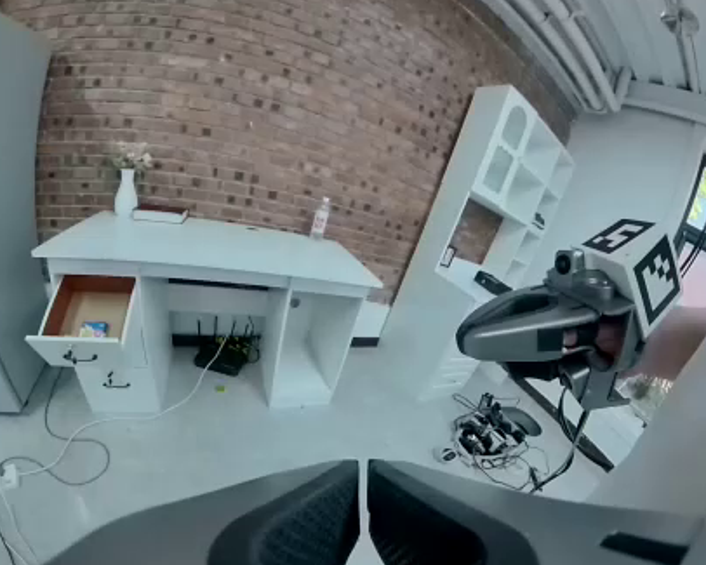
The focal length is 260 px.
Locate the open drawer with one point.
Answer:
(91, 308)

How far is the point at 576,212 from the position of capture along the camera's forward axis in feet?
6.233

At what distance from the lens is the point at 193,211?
1.276 metres

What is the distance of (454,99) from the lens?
1542mm

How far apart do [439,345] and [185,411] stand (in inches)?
57.00

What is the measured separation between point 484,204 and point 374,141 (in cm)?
85.5

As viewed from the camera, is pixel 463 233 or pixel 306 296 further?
pixel 463 233

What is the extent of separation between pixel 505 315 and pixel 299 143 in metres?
1.433

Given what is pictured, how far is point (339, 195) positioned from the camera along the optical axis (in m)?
1.559

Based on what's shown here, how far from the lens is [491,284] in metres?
1.715

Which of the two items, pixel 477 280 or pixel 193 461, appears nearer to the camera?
pixel 193 461

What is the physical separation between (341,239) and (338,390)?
947 mm

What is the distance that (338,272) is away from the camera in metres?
1.106

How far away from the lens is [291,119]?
1284 millimetres

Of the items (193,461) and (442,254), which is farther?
(442,254)

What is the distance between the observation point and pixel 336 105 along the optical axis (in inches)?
52.47

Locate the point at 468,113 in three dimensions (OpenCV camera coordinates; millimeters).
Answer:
(727, -1129, 1543)

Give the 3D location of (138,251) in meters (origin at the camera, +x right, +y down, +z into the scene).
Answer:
(-0.712, -0.131, 0.758)
